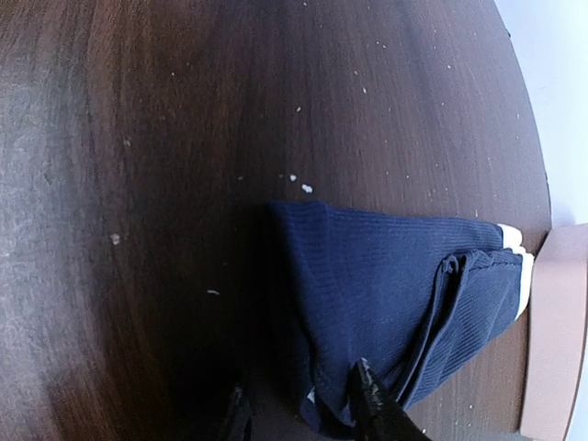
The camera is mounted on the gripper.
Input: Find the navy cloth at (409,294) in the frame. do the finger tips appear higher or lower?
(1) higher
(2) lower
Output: 2
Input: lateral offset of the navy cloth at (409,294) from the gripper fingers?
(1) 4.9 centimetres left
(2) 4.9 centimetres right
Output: 2
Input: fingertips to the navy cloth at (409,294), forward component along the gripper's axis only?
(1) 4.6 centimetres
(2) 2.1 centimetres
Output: 1
